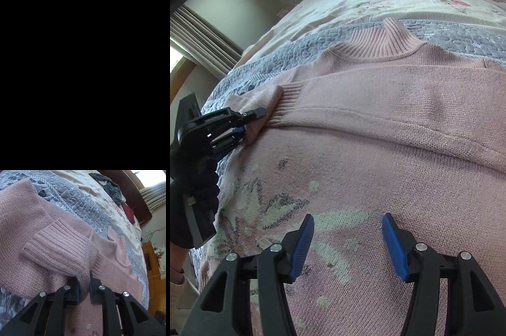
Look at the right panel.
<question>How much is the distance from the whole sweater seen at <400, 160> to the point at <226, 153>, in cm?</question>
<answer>27.9 cm</answer>
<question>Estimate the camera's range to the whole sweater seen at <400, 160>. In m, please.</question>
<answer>0.132 m</answer>
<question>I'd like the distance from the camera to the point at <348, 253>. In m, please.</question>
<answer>0.115 m</answer>
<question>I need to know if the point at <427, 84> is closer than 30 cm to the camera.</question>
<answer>Yes</answer>
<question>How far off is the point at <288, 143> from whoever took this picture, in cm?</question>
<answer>19.9 cm</answer>
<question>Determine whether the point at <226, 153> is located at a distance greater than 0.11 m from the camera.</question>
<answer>Yes</answer>
